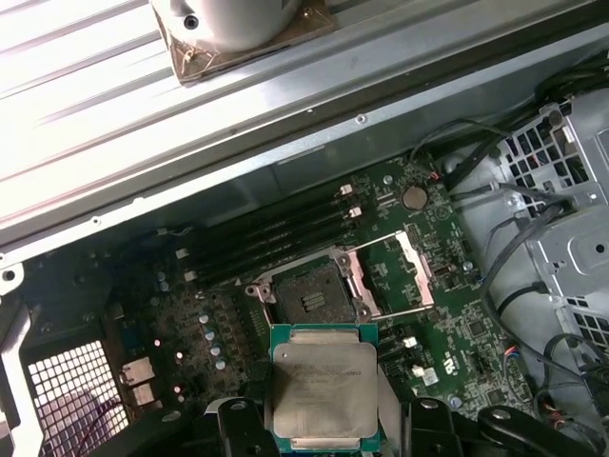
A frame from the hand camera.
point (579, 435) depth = 30.4 centimetres.
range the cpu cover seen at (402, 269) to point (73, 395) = 25.9 centimetres.
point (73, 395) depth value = 24.1 centimetres.
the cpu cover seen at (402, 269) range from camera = 32.5 centimetres.
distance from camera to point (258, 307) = 32.4 centimetres.
